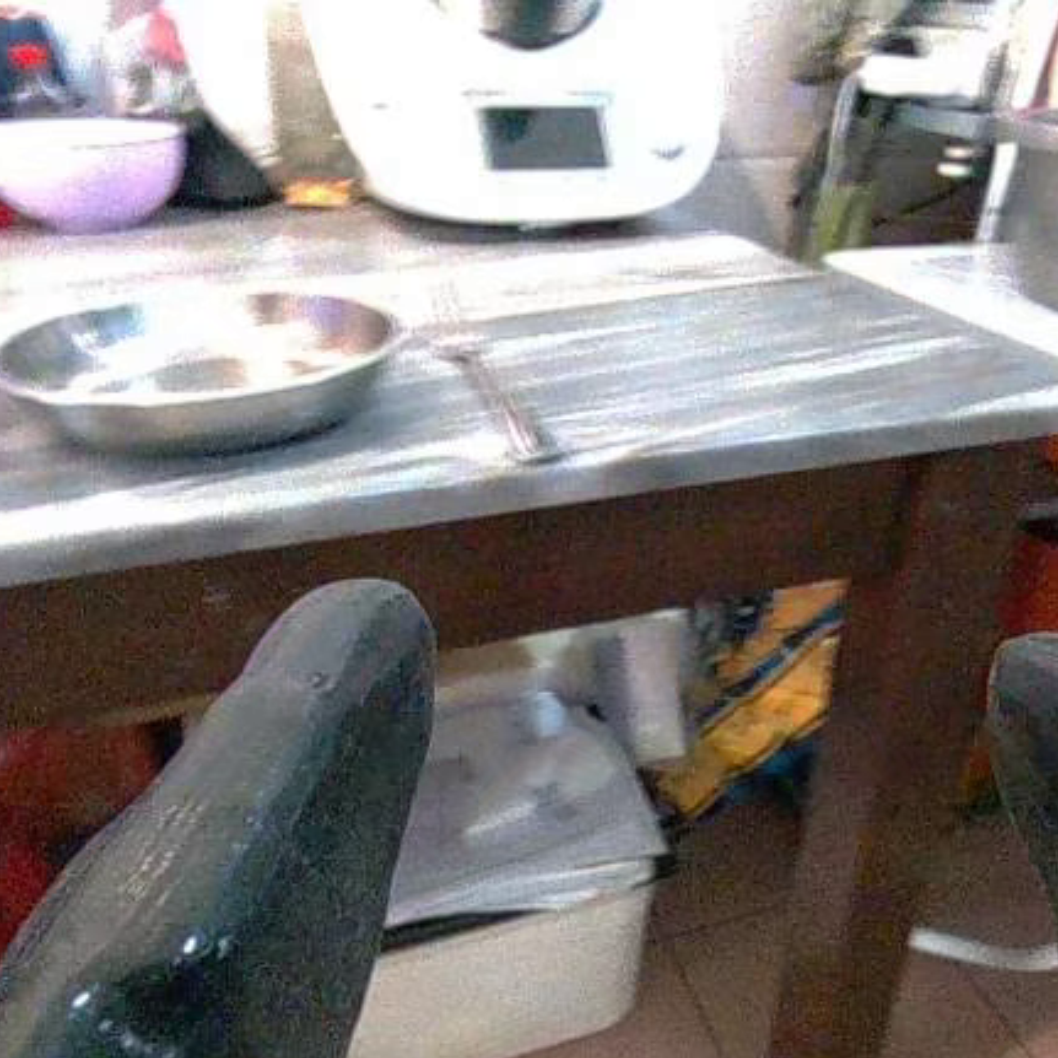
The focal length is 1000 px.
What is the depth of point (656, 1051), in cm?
97.3
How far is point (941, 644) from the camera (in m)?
0.54
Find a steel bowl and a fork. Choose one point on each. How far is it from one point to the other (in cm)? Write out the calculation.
Steel bowl: at (121, 354), depth ≈ 43.2 cm
Fork: at (452, 342), depth ≈ 50.4 cm
Difference across the image ≈ 13.3 cm
Depth difference = 50.4 − 43.2 = 7.2 cm
Straight-line distance = √(difference across the image² + depth difference²) = √(13.3² + 7.2²) = 15.1 cm
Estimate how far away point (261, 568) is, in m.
0.37
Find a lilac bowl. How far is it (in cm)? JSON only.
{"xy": [121, 173], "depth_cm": 70.4}
